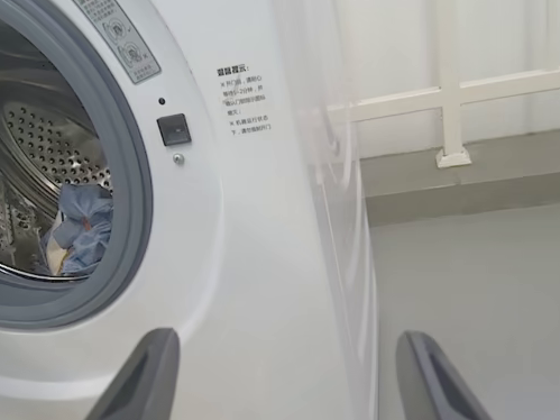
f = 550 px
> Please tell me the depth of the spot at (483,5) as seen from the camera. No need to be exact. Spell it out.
one hundred five centimetres
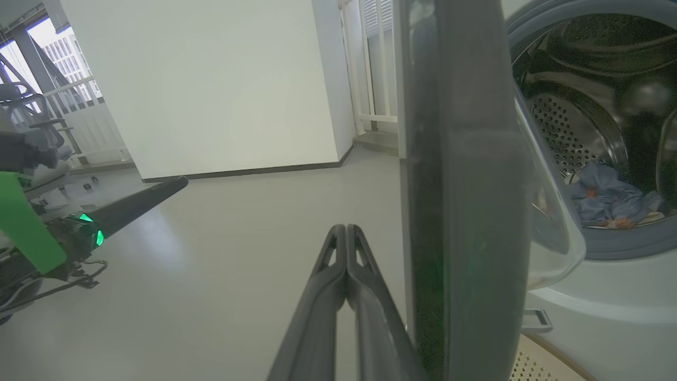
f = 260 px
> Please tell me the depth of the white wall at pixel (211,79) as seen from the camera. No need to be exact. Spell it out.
one hundred seventy-five centimetres
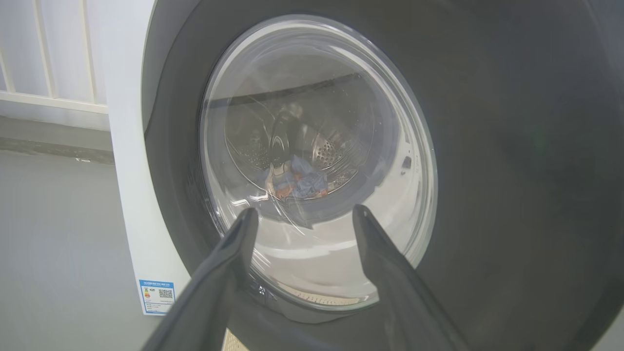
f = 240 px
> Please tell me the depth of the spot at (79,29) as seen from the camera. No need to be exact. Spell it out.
seventy-nine centimetres
